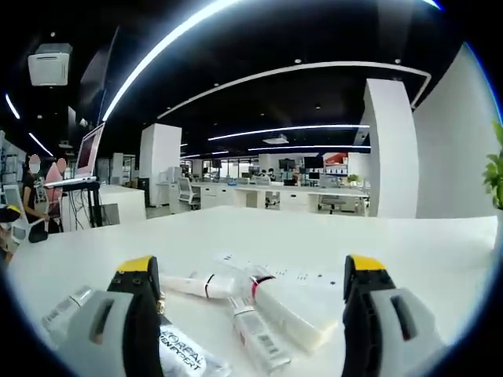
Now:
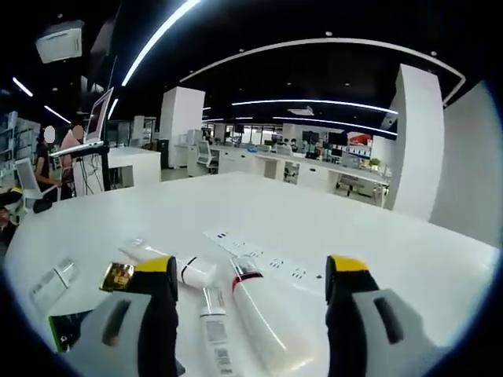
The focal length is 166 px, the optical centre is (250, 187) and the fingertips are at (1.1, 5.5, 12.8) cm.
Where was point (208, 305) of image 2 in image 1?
[237, 307]
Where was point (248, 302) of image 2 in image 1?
[271, 299]
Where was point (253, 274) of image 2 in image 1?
[266, 277]
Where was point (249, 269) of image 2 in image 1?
[262, 275]
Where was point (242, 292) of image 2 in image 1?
[263, 292]
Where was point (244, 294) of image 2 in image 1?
[265, 293]
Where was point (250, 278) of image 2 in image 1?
[265, 280]
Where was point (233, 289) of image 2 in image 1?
[253, 294]
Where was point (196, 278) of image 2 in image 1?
[219, 290]
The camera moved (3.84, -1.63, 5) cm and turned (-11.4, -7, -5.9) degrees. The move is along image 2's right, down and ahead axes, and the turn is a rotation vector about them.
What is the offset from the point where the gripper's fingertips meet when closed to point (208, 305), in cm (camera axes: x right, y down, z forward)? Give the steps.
In image 1: (237, 307)
Lens distortion: noticeable, but triangulation still works here
Corrected for the turn = (237, 307) rotated by (11.4, 7, 5.9) degrees = (248, 261)
Parallax in y = 261 - 305 = -44 px
Pixels from centre = 261 - 187 = 74 px
Depth = (focal length * move down - pixels from centre * move ahead) / parallax = (166 * (-1.63) - 74 * 5) / (-44) = (-270.58 - 370) / (-44) = -640.58 / (-44) = 14.6 cm
Right of the camera ≈ -4.7 cm
Down from the camera ≈ 13.1 cm
From the fingertips = (right, down, depth) - fingertips = (-4.7, 13.1, 14.6) - (1.1, 5.5, 12.8) = (-5.8, 7.6, 1.8) cm
If I closed now, would that point be between the fingertips? no
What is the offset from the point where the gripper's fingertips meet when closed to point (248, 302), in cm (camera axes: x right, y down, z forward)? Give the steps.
In image 1: (271, 299)
Lens distortion: noticeable, but triangulation still works here
Corrected for the turn = (271, 299) rotated by (11.4, 7, 5.9) degrees = (280, 260)
Parallax in y = 260 - 302 = -42 px
Pixels from centre = 260 - 187 = 73 px
Depth = (focal length * move down - pixels from centre * move ahead) / parallax = (166 * (-1.63) - 73 * 5) / (-42) = (-270.58 - 365) / (-42) = -635.58 / (-42) = 15.1 cm
Right of the camera ≈ -0.2 cm
Down from the camera ≈ 12.8 cm
From the fingertips = (right, down, depth) - fingertips = (-0.2, 12.8, 15.1) - (1.1, 5.5, 12.8) = (-1.3, 7.3, 2.3) cm
If I closed now, would that point be between the fingertips? no
